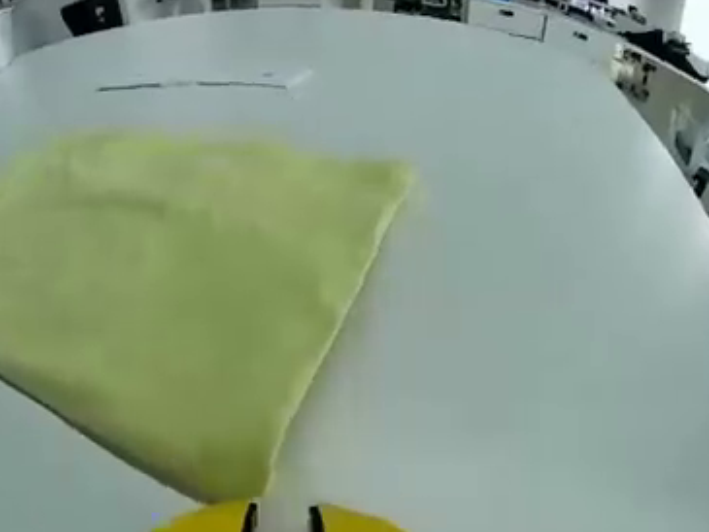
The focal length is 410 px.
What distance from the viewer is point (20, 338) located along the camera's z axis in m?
0.149

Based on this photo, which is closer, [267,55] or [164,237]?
[164,237]

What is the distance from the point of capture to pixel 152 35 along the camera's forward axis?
71.1 cm

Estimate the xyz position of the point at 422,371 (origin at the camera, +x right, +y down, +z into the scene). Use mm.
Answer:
(27, 41, 155)

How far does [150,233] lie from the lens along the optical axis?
0.207m

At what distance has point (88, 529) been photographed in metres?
0.095

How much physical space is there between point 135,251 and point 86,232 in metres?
0.048

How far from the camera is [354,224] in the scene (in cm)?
21.6

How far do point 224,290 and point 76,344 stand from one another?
7.5 cm

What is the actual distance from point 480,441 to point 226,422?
9.3 centimetres

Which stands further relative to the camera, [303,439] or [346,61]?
[346,61]

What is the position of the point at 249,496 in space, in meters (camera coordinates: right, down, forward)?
(-0.032, 0.075, 0.114)

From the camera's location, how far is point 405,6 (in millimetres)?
3725

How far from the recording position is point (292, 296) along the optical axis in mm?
179

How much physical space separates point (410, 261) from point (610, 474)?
13.5 centimetres

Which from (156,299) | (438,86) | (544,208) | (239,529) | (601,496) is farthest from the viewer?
(438,86)

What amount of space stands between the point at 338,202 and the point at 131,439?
0.162 m

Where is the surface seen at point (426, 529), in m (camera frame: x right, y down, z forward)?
(0.027, 0.082, 0.110)

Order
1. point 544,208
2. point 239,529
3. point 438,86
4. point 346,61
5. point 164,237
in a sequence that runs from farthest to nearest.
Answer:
point 346,61, point 438,86, point 544,208, point 164,237, point 239,529

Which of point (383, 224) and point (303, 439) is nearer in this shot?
point (303, 439)

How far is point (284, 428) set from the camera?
134mm

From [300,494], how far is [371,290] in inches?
3.76

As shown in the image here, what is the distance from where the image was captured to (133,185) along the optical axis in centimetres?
24.4
